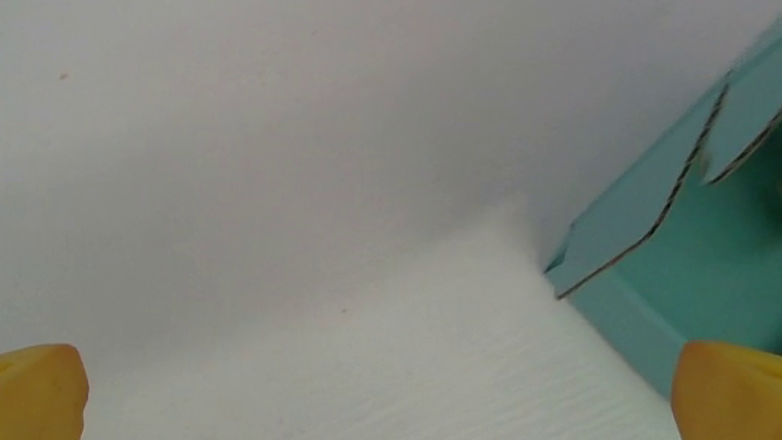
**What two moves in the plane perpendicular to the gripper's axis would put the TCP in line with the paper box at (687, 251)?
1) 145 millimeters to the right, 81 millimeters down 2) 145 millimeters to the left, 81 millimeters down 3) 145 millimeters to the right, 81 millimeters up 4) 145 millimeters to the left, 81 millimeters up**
1

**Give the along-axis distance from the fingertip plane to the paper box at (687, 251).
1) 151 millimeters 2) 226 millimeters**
1

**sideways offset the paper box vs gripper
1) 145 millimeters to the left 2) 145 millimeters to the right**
2

